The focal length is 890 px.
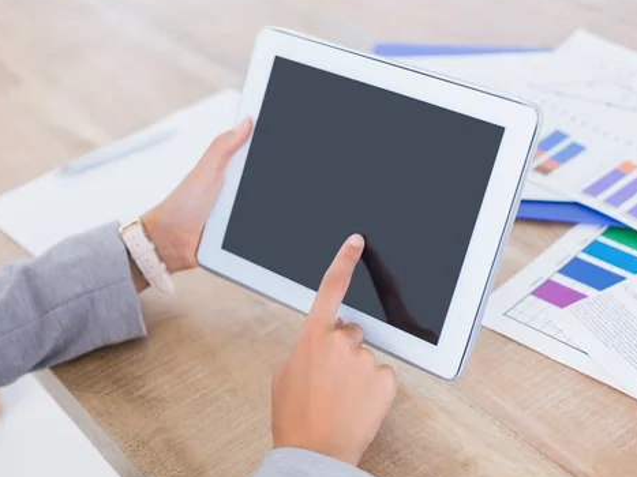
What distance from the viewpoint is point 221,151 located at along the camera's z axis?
745 mm

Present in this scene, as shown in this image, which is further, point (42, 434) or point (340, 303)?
point (42, 434)

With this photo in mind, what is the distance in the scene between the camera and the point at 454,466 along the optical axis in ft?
2.13

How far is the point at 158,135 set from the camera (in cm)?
98

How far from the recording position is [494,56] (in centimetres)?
105

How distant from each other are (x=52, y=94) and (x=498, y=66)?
0.53 metres

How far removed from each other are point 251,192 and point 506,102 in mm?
224

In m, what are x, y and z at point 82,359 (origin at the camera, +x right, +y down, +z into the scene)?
(-0.20, 0.10, 0.76)

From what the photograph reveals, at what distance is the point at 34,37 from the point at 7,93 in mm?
141

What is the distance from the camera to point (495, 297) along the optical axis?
77 centimetres

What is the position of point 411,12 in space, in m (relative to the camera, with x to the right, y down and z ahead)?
(0.12, -0.29, 1.16)

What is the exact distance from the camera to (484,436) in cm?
67

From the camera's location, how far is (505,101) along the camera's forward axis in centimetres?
64

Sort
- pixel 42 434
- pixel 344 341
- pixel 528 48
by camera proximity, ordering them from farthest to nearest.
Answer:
1. pixel 42 434
2. pixel 528 48
3. pixel 344 341

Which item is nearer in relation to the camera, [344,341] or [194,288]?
[344,341]

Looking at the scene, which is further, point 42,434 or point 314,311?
point 42,434

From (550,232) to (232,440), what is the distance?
0.35 meters

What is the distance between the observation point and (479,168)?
0.65m

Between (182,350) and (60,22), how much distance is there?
65 centimetres

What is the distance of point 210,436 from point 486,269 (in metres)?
0.24

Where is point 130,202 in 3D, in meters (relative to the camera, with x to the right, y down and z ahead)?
(-0.19, -0.04, 0.90)

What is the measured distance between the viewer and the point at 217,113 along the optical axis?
1.01 meters

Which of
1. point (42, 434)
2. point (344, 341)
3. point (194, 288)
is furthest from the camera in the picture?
point (42, 434)
